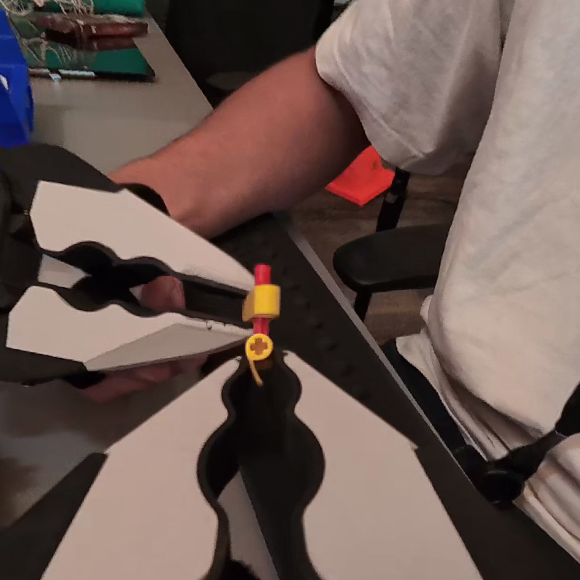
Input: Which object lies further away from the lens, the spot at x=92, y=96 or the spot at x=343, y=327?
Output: spot at x=92, y=96
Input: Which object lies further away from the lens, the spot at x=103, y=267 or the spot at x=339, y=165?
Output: spot at x=339, y=165
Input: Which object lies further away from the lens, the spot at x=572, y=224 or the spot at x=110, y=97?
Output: spot at x=110, y=97
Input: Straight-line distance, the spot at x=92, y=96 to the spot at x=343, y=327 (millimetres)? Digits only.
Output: 605
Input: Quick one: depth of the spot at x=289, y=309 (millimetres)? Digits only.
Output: 324
